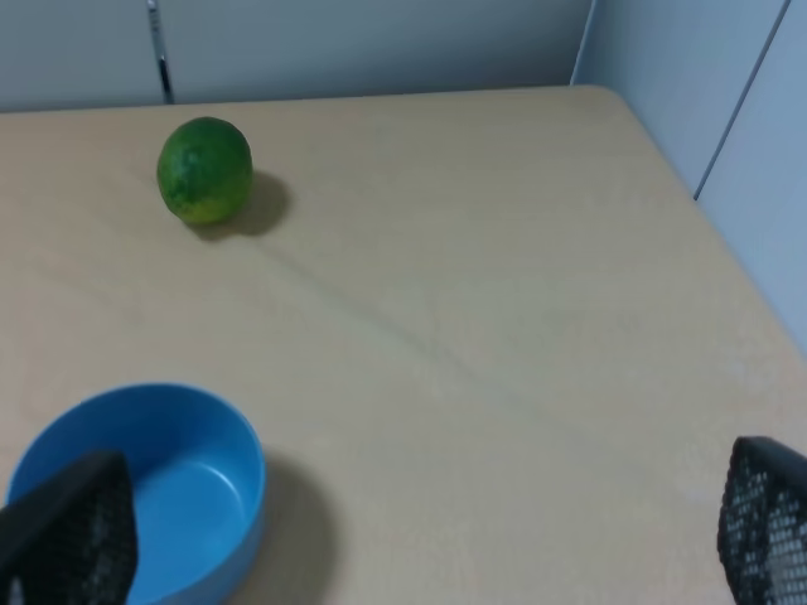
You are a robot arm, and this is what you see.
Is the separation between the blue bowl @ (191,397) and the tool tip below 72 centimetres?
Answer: Yes
